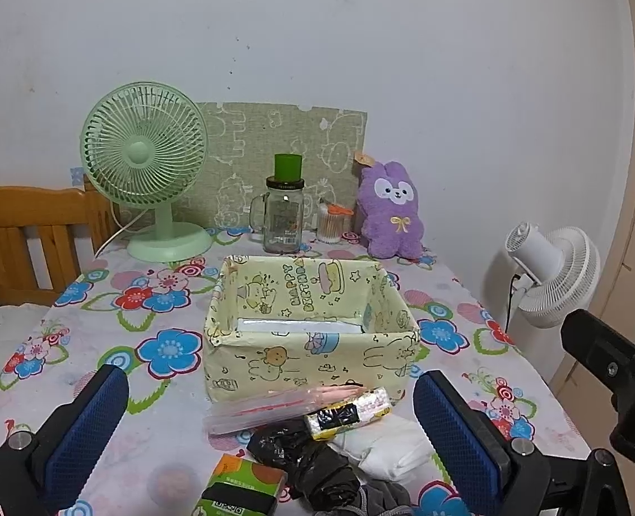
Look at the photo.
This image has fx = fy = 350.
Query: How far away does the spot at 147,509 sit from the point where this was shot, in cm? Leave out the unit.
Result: 19.6
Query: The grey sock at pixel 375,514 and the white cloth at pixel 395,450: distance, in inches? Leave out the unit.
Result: 2.1
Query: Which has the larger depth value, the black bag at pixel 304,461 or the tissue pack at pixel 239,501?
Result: black bag
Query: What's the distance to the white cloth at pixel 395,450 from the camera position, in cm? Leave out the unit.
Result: 23.3
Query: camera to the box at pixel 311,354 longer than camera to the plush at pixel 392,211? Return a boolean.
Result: False
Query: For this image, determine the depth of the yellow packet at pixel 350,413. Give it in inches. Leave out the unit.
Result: 10.5
